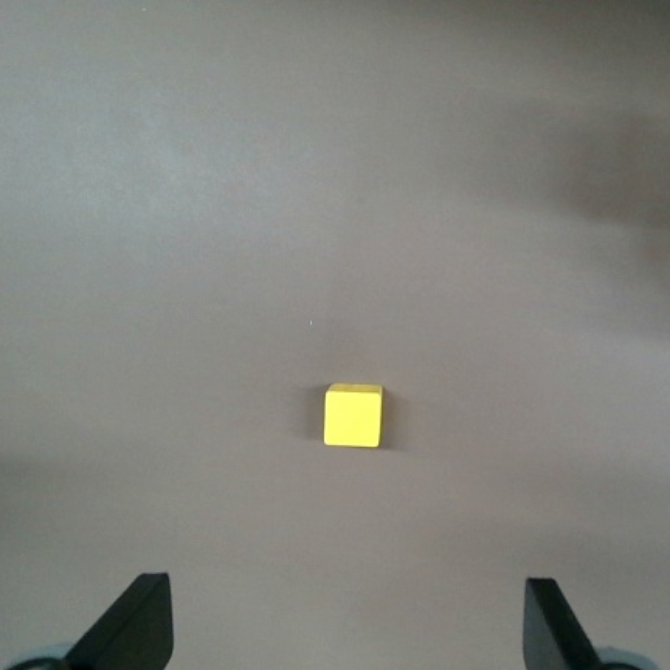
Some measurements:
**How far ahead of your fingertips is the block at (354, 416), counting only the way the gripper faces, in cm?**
37.4 cm forward.

